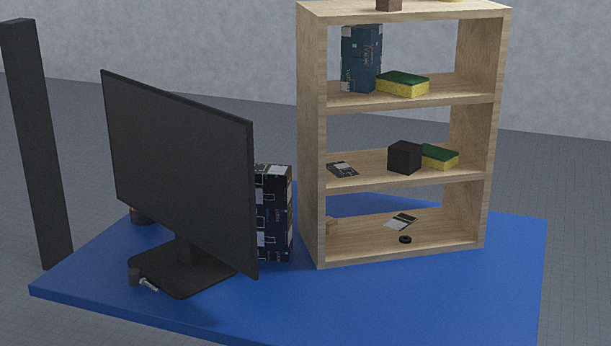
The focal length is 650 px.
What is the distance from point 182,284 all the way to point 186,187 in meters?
0.210

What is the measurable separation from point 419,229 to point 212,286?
1.723 ft

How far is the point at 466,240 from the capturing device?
1.526m

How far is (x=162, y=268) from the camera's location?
1.430m

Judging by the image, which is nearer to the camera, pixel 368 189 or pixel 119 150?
pixel 368 189

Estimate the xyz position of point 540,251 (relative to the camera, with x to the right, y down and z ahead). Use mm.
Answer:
(549, 183, 1513)

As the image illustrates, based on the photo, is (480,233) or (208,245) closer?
(208,245)

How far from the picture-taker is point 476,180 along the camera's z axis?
149.3 cm

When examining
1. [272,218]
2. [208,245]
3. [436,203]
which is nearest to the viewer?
[208,245]

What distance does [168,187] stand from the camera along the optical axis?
1.384 meters

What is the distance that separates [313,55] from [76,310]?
185.5cm

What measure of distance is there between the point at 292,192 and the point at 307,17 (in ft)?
2.062

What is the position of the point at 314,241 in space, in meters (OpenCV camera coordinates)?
(0.020, 0.153, 1.444)

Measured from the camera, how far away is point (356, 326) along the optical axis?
125.3 centimetres

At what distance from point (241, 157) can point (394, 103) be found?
0.360m

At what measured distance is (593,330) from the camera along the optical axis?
2.526 metres

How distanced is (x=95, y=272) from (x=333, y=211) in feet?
2.021

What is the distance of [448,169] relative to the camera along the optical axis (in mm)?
1463

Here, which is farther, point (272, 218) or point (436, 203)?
point (436, 203)

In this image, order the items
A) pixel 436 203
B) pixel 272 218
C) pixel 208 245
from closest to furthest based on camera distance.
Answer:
pixel 208 245 < pixel 272 218 < pixel 436 203

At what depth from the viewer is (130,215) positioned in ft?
5.388

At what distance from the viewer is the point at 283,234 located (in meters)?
1.443

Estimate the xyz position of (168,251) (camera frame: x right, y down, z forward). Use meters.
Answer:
(-0.317, 0.182, 1.496)
